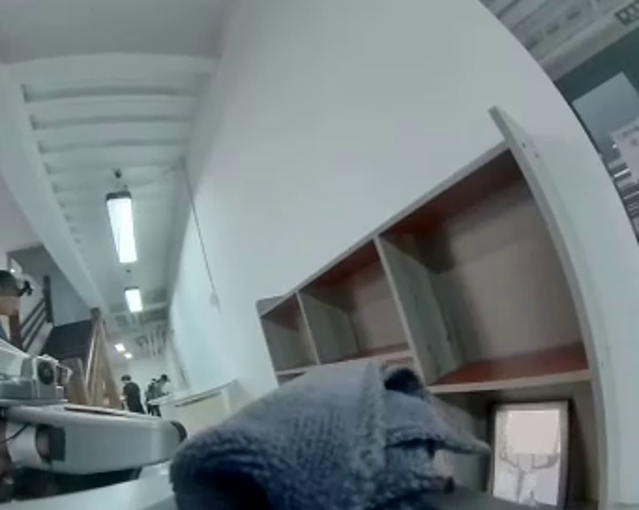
Seen from the camera, of the cloth at [315, 490] and point [555, 220] the further one is point [555, 220].
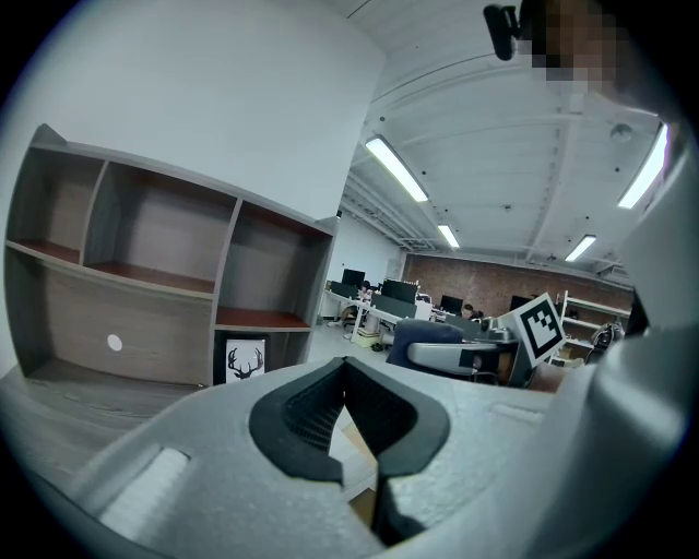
Seen from the camera, of point [486, 353] and point [382, 168] the further one is point [382, 168].
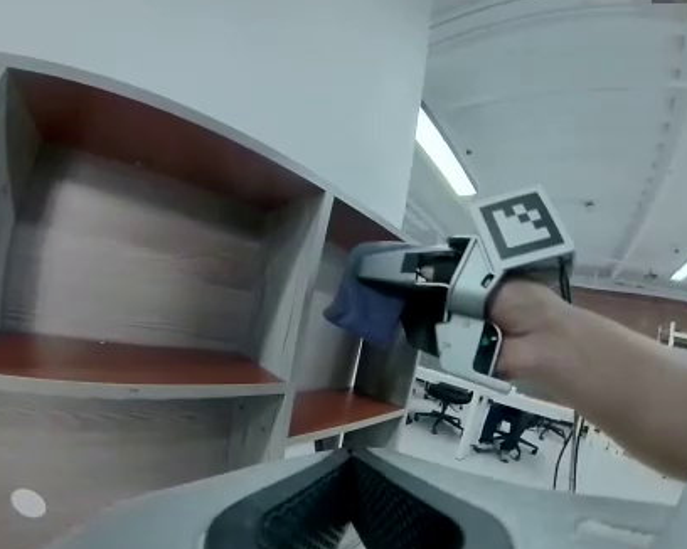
Seen from the camera, of the cloth at [362, 303] and the shelf at [142, 388] the further one is the cloth.
